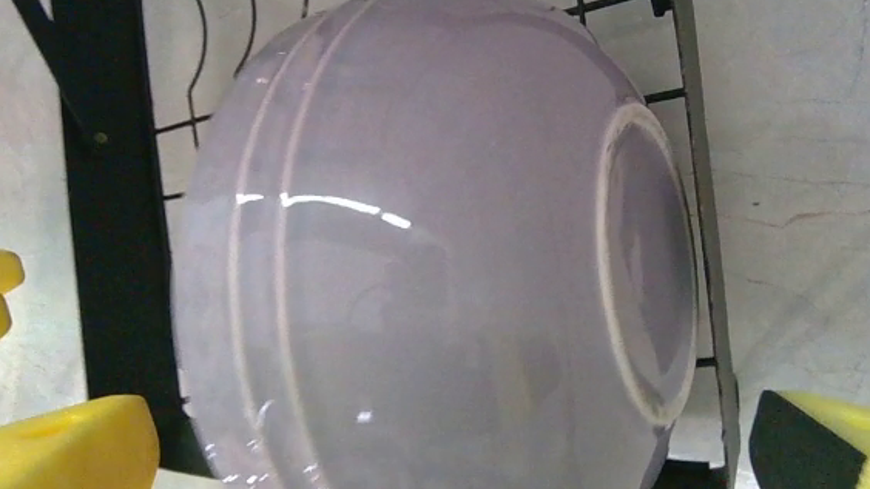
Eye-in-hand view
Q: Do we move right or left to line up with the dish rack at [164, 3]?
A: left
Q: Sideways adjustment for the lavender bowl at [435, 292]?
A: left: 3 millimeters
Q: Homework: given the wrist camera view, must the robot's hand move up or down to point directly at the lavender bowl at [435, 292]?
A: up
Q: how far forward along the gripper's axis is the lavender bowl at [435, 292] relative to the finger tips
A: 15 millimeters
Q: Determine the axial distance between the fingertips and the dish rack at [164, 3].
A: 308 millimeters
